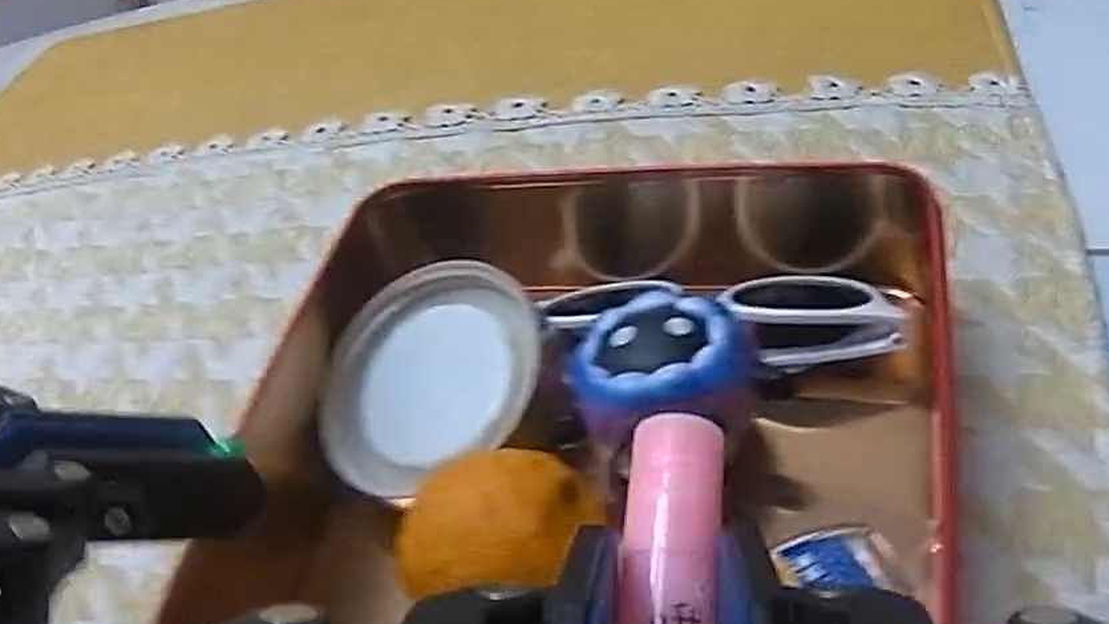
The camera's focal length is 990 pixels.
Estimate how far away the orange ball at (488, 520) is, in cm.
24.0
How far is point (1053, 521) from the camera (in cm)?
26.0
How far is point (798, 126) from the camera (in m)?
0.401
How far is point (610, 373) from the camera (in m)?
0.256
